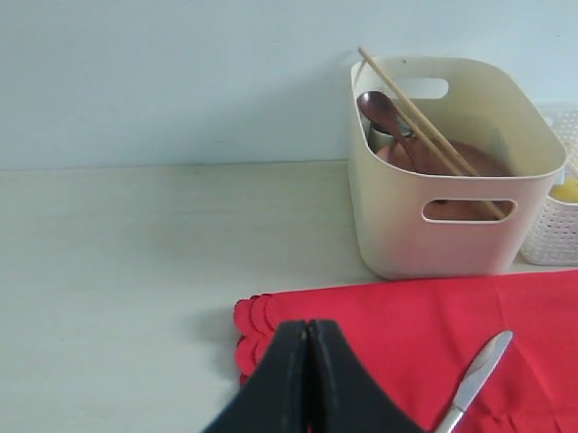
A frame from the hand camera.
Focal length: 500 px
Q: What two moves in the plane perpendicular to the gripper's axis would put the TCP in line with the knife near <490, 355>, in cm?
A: right 16; down 19
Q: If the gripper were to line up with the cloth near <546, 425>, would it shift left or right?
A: right
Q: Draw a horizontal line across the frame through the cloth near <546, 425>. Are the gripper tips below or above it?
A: above
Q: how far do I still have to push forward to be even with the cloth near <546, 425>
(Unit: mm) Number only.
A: 210
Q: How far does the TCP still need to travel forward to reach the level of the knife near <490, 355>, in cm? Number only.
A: 26
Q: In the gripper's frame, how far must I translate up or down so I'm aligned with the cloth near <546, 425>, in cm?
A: down 21
